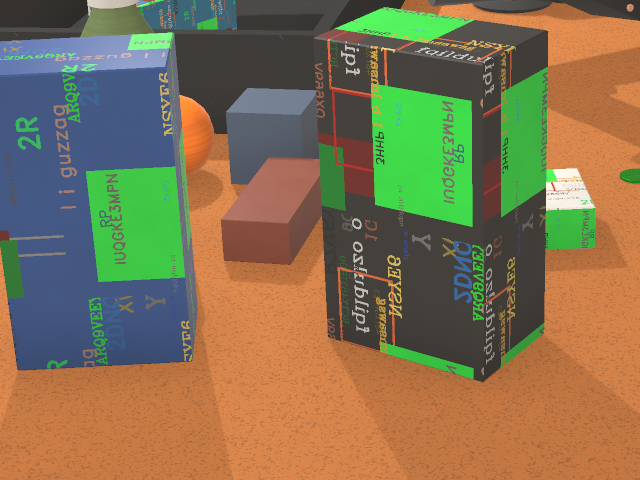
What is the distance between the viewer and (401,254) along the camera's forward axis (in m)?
0.782

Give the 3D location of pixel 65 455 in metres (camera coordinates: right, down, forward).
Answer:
(-0.120, 0.101, 0.735)

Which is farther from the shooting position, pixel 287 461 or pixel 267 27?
pixel 267 27

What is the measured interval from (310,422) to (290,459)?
0.034 meters

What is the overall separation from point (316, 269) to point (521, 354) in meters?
0.157

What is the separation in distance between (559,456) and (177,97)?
26.8 cm

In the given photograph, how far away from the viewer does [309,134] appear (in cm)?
104.0

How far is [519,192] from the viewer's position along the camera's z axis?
0.770m

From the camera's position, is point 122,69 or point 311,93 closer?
point 122,69

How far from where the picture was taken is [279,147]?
1027 mm

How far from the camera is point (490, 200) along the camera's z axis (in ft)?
2.449

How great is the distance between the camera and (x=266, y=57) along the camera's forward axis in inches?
43.62

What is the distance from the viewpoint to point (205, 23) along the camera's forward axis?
1.232 metres

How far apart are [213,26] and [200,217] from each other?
11.42 inches

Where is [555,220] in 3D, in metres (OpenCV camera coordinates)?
(0.138, -0.011, 0.916)

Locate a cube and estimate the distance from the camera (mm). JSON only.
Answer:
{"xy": [270, 129], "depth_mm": 1023}

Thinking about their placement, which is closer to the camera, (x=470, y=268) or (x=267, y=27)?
(x=470, y=268)

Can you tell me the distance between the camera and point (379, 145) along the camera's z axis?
2.514 feet
